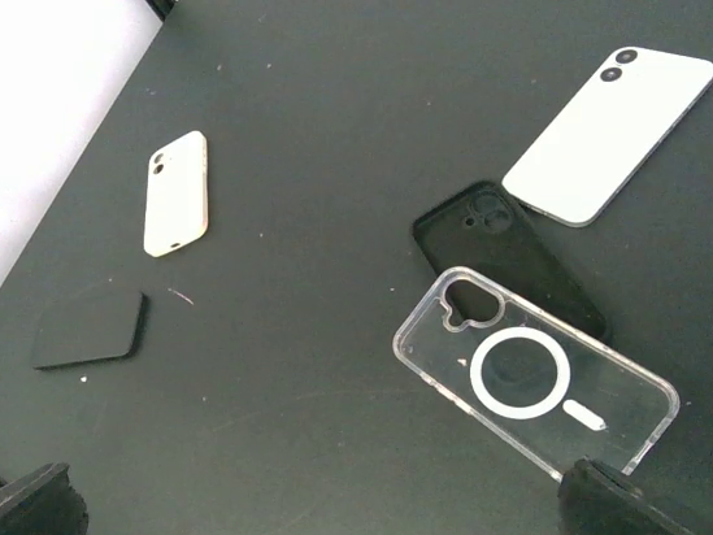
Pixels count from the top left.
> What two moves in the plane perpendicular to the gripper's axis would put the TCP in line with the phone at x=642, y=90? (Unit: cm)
right: 22.6 centimeters and up: 5.8 centimeters
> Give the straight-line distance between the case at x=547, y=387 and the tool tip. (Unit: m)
0.250 meters
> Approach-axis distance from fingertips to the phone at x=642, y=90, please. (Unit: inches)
12.5 inches
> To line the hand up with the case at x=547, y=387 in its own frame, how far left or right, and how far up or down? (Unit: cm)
right: 13.7 centimeters and down: 10.1 centimeters
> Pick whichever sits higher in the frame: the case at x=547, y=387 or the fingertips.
the case at x=547, y=387
